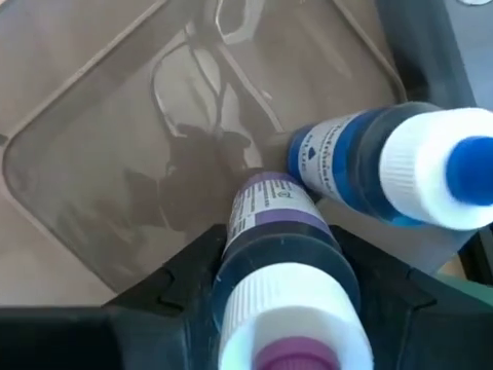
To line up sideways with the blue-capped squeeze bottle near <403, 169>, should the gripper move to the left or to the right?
right

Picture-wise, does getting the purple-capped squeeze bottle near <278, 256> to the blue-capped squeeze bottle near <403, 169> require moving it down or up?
up

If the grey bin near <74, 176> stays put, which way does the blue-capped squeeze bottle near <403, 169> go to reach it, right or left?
left

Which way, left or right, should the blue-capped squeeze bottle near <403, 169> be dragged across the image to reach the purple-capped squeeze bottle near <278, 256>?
left

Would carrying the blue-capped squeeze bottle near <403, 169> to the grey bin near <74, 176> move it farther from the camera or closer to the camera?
farther

